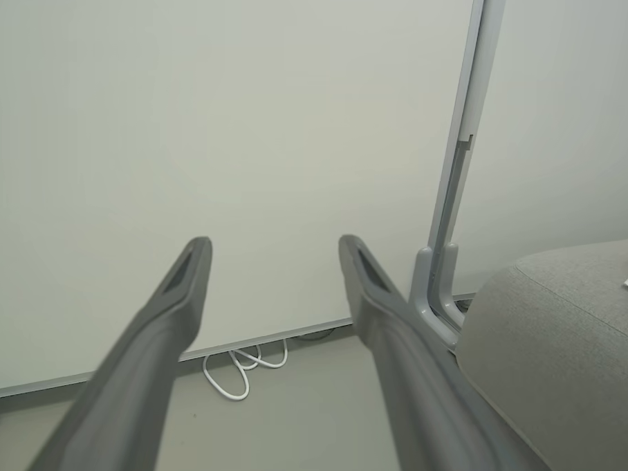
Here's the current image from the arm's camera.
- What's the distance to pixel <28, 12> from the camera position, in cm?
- 39.1 cm
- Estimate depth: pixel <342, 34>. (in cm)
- 56.4 cm
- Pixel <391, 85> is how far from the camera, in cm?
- 63.6 cm
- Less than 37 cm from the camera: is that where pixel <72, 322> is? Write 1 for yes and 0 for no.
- 0
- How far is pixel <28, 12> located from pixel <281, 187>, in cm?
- 44.9 cm
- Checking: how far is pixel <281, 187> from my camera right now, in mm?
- 634 mm
